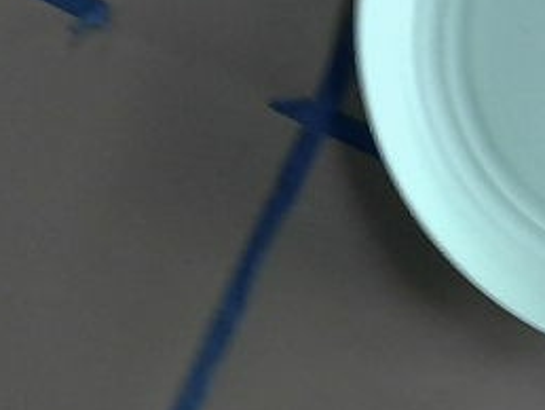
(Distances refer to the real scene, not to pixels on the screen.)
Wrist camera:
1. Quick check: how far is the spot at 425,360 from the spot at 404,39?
121 mm
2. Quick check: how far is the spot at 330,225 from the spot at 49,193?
110 mm
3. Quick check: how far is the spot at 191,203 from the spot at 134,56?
61 mm
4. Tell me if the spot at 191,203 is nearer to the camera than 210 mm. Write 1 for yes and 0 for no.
0
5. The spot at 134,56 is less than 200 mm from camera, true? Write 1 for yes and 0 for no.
0
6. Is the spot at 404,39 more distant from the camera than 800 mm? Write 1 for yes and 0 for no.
0
